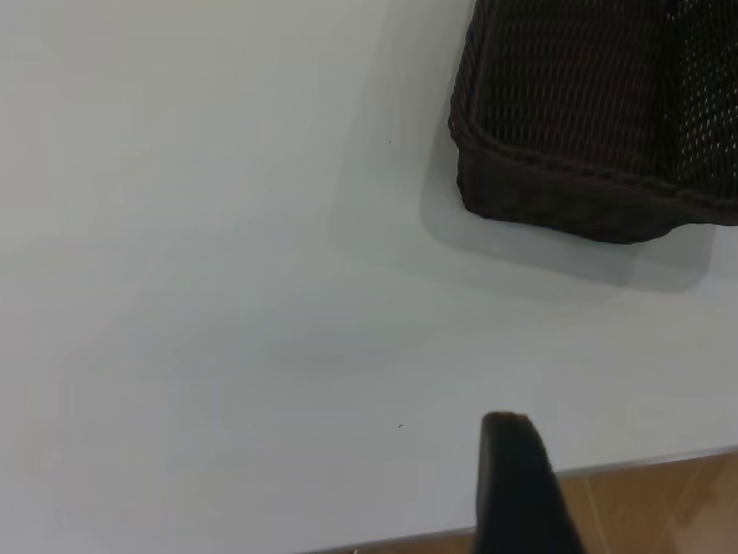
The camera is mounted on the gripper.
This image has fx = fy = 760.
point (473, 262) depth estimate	20.9 inches
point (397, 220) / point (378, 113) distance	3.7 inches
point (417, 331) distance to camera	20.0 inches
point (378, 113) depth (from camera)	23.0 inches
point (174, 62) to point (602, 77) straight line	12.9 inches
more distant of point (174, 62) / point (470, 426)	point (174, 62)
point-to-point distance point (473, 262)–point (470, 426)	4.6 inches
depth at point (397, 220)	21.4 inches
